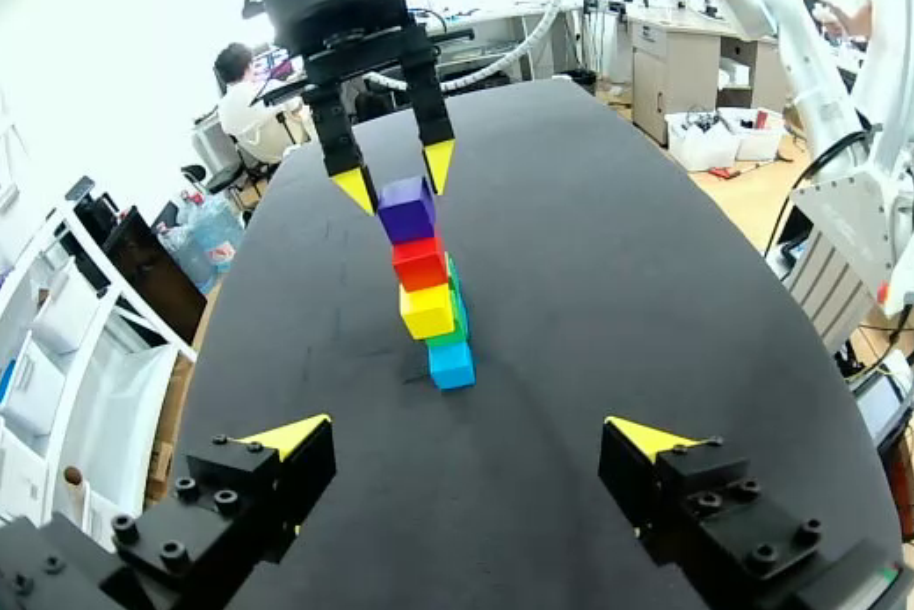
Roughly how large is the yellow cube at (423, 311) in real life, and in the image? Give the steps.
True span ≈ 3.4 cm
Endpoints: (402, 313), (452, 309)
Span in the image = √((452 − 402)² + (313 − 309)²) = 50 px
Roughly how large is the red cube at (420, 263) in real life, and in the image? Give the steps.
True span ≈ 3.3 cm
Endpoints: (395, 270), (445, 258)
Span in the image = √((445 − 395)² + (270 − 258)²) = 51 px
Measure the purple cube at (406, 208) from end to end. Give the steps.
True span ≈ 4.0 cm
Endpoints: (400, 182), (413, 240)
Span in the image = √((413 − 400)² + (240 − 182)²) = 59 px
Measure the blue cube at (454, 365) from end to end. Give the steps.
True span ≈ 3.2 cm
Endpoints: (429, 370), (471, 363)
Span in the image = √((471 − 429)² + (370 − 363)²) = 43 px
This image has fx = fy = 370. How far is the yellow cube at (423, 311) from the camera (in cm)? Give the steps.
Depth = focal length × true span / span in the image = 370 × 3.4 / 50 = 25.2 cm
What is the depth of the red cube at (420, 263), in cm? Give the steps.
Depth = focal length × true span / span in the image = 370 × 3.3 / 51 = 23.9 cm
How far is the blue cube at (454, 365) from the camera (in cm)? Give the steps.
Depth = focal length × true span / span in the image = 370 × 3.2 / 43 = 27.5 cm
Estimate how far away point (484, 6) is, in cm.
220.0
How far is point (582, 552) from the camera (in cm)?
19.0
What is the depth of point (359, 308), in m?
0.38
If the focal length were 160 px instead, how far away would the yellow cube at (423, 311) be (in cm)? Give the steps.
Depth = focal length × true span / span in the image = 160 × 3.4 / 50 = 10.9 cm
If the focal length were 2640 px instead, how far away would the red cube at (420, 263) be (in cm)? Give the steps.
Depth = focal length × true span / span in the image = 2640 × 3.3 / 51 = 170.8 cm
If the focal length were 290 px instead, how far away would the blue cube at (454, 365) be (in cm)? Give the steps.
Depth = focal length × true span / span in the image = 290 × 3.2 / 43 = 21.6 cm
